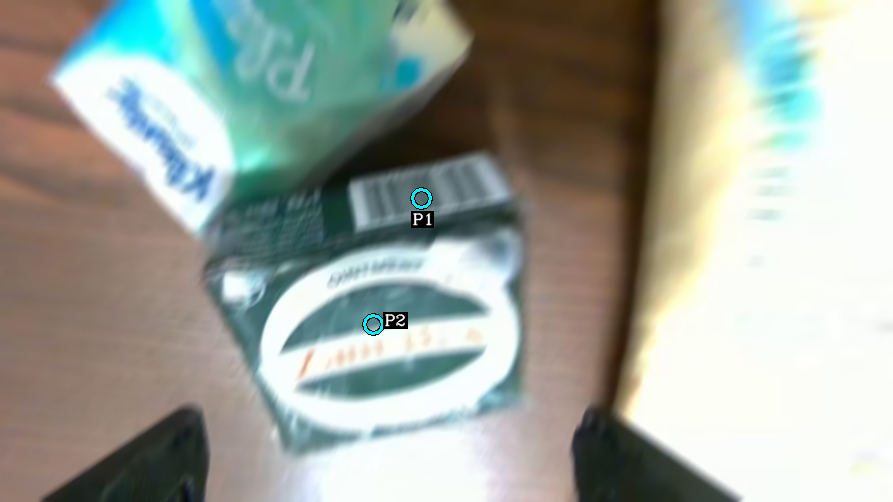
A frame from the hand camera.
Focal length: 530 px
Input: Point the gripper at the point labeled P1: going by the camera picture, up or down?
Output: It's up.
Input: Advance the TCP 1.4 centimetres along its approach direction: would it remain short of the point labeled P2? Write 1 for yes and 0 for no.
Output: 1
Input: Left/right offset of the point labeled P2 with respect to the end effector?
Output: Should be 0.2 centimetres left.
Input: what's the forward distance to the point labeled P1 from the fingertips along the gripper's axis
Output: 4.3 centimetres ahead.
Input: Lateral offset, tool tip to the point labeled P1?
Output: Should be 0.9 centimetres right.
